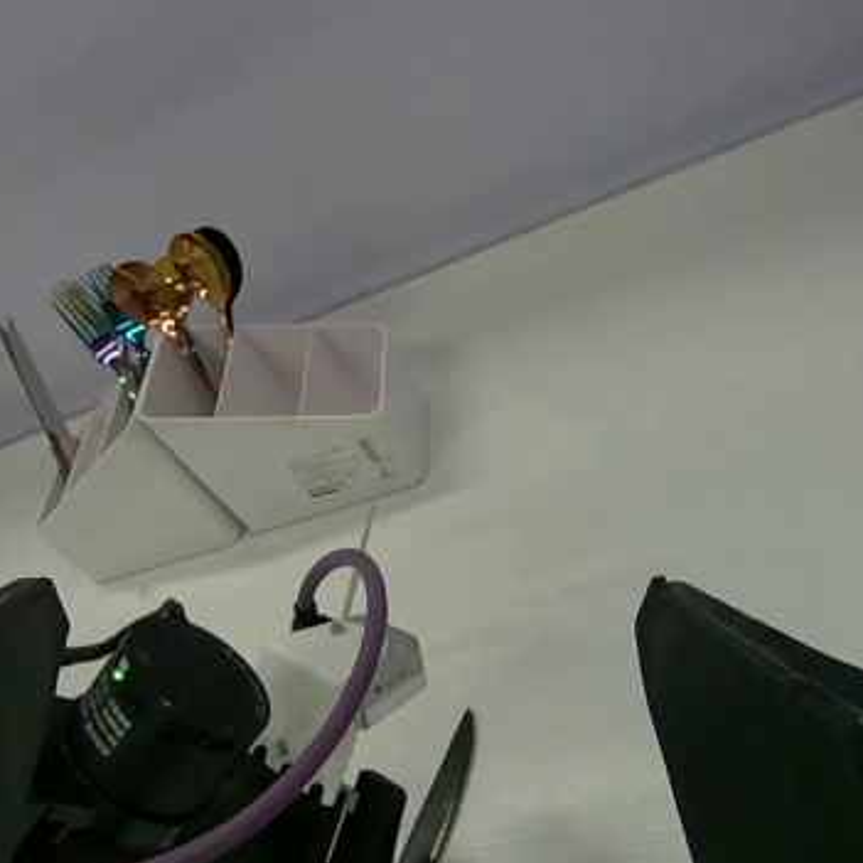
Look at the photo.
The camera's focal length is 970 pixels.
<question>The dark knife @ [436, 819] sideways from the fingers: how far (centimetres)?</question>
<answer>Right 4.6 centimetres</answer>
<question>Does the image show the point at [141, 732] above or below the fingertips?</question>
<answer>Below</answer>
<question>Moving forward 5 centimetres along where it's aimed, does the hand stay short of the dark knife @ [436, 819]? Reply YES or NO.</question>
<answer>YES</answer>
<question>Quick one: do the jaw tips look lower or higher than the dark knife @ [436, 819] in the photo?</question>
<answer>Higher</answer>
